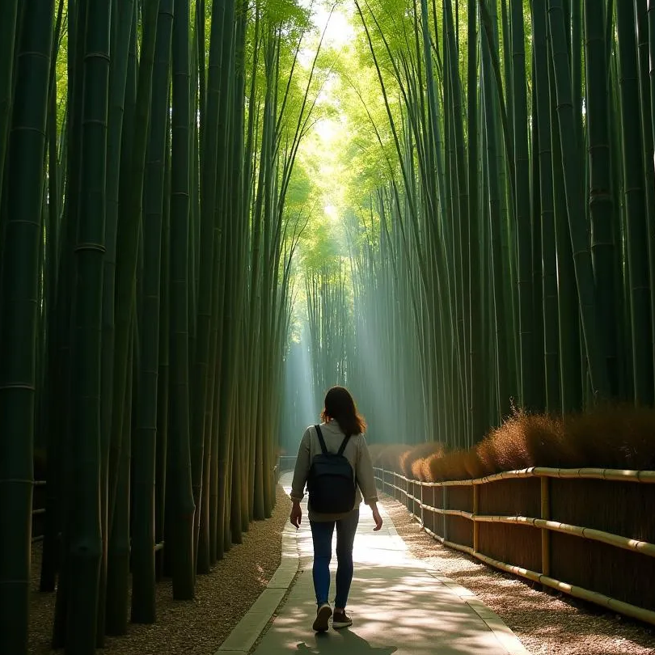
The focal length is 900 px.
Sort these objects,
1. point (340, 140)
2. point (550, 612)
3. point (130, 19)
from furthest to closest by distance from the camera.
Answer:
point (340, 140)
point (550, 612)
point (130, 19)

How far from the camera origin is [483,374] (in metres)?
6.71

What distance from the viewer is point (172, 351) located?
4426 millimetres

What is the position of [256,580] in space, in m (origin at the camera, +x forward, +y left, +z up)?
(5.40, 0.43, -1.53)

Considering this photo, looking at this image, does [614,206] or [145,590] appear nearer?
[145,590]

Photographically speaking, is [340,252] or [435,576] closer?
[435,576]

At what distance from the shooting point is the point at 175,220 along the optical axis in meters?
4.37

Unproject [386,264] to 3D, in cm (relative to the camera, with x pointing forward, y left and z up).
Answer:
(1588, -105, 112)

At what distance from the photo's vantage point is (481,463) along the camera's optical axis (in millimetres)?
6066

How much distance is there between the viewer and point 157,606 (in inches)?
165

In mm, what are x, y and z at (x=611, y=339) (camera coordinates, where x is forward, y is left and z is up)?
(4381, -1399, -58)

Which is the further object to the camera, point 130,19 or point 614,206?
point 614,206

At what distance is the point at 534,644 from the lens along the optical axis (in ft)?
10.9

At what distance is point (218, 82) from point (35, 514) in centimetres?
351

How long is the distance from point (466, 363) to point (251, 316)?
2282mm

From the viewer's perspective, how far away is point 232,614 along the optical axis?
4.05 m

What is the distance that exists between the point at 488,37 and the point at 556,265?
67.0 inches

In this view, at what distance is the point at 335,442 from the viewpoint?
3.60 meters

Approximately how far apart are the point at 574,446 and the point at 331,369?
63.9ft

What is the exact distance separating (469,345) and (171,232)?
3.09m

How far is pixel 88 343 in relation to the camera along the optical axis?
281cm

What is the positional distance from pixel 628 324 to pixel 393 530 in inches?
238

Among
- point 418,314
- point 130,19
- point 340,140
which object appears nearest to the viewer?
point 130,19
